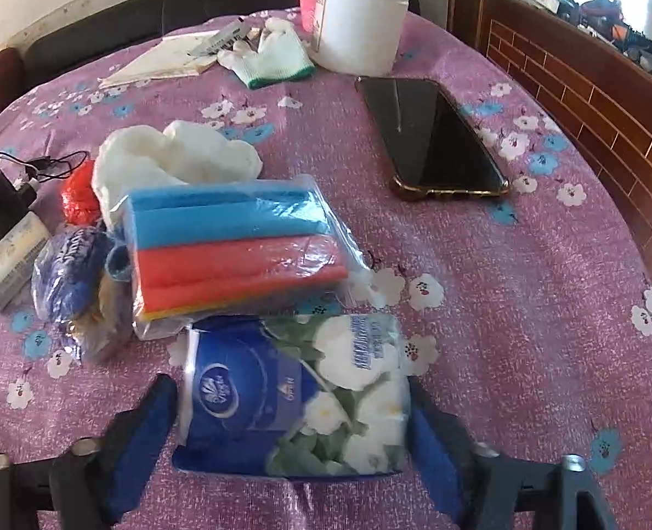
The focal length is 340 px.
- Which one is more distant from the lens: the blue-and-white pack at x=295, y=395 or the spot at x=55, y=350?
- the spot at x=55, y=350
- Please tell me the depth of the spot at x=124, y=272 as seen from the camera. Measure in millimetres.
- 113 millimetres
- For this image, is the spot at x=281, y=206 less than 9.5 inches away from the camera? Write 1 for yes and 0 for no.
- 1
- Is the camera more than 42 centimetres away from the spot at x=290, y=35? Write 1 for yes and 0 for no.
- 0
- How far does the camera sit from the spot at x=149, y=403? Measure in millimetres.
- 83 millimetres
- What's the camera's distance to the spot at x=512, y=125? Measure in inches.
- 8.3 inches
